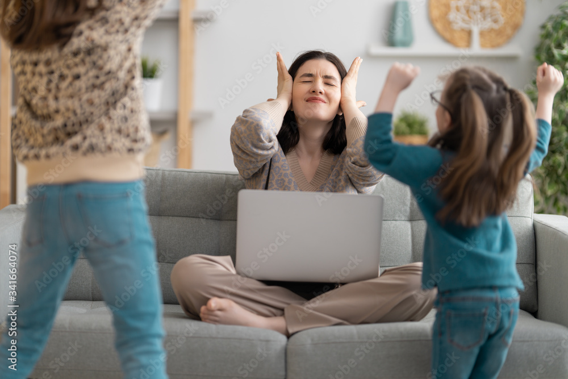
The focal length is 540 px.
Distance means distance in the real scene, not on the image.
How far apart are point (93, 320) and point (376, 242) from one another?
0.72 metres

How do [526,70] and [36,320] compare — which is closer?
[36,320]

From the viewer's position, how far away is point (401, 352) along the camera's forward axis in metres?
1.26

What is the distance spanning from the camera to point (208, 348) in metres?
1.25

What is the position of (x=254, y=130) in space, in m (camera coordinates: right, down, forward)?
(-0.08, -0.16, 1.50)

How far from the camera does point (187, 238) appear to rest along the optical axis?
1.70m

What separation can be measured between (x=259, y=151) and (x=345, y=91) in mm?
367

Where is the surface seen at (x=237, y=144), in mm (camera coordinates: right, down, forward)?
(-132, -129, 1535)

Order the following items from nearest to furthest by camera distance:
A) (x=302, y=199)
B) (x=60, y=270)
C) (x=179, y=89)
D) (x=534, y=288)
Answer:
(x=60, y=270), (x=302, y=199), (x=534, y=288), (x=179, y=89)

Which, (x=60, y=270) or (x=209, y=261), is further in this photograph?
(x=209, y=261)

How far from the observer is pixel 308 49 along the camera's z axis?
3059 mm

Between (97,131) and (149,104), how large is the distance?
2.11 metres

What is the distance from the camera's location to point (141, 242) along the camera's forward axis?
916 mm

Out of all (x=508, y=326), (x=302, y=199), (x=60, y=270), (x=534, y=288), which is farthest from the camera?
(x=534, y=288)

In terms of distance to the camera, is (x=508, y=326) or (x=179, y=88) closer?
(x=508, y=326)

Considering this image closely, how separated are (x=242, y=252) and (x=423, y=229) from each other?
0.66 meters

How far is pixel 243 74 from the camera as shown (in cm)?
307

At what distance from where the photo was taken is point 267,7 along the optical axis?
3.04m

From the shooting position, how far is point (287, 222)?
1343 mm

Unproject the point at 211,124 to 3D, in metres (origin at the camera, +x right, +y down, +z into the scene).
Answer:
(-0.42, -0.38, 3.12)

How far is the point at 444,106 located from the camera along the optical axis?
1146mm

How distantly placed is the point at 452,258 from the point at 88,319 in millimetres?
851

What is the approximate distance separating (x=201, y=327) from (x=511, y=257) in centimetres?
72
